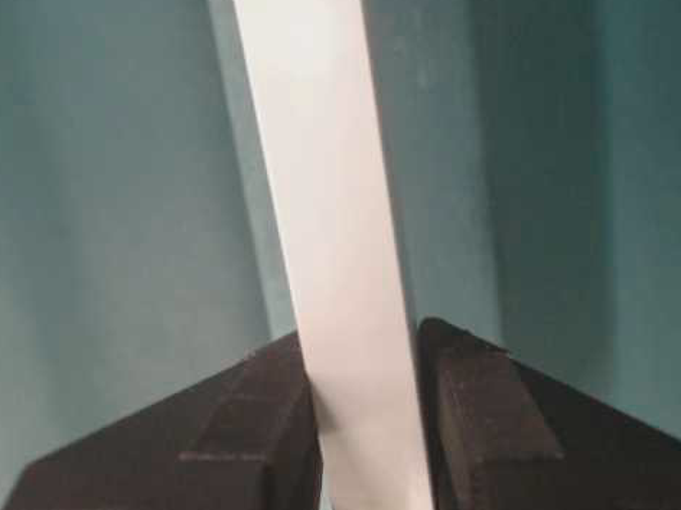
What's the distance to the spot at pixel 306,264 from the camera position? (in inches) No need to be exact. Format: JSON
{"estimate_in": 5}
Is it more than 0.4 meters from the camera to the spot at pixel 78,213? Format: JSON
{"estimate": false}
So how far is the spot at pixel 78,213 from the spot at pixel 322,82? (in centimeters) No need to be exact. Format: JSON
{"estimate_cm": 15}
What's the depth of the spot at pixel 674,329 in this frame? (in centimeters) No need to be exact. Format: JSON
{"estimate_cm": 25}
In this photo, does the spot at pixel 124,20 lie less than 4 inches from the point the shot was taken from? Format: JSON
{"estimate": false}
